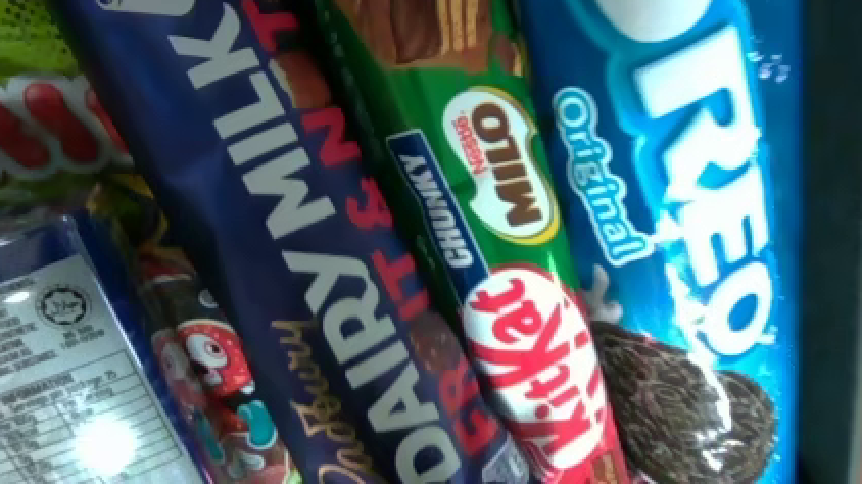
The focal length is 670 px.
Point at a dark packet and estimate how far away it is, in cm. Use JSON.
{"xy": [213, 88], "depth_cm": 8.9}
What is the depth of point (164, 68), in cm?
8.8
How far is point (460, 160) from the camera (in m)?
0.10
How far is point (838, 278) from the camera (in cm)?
12.3
